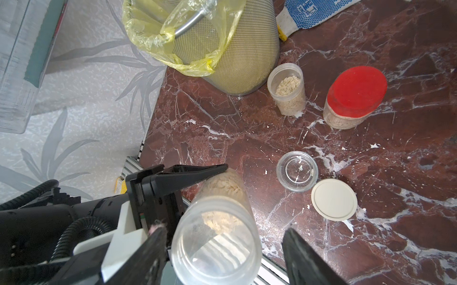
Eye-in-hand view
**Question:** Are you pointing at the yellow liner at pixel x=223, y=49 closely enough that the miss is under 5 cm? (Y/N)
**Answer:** N

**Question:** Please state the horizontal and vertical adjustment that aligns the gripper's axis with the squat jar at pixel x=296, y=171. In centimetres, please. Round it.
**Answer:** right 18 cm and down 14 cm

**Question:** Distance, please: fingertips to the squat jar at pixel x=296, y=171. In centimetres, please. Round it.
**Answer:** around 34 cm

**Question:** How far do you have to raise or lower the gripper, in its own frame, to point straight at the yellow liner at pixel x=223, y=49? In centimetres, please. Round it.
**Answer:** up 10 cm

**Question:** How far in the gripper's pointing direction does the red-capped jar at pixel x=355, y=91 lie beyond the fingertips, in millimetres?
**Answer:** around 188 mm

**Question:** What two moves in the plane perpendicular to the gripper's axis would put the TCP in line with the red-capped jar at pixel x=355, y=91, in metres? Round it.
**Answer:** right 0.20 m and up 0.05 m

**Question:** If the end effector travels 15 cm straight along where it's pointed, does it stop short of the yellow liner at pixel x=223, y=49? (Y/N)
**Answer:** Y

